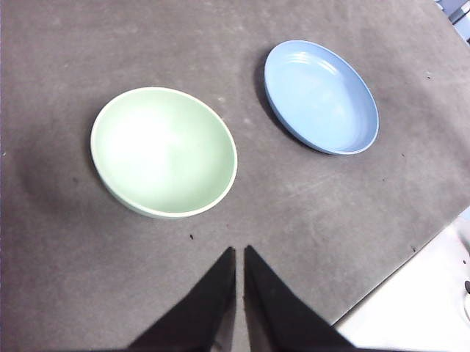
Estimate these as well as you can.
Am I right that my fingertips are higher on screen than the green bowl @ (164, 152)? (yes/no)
no

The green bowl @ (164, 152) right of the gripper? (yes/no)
no

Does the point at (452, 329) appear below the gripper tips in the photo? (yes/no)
yes

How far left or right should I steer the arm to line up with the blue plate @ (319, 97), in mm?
122 mm right

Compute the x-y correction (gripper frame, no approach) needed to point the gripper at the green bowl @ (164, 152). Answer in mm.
85 mm left / 32 mm down

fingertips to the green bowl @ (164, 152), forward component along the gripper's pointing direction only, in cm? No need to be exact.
approximately 25 cm

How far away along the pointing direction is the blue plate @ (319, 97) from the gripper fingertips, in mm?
approximately 429 mm

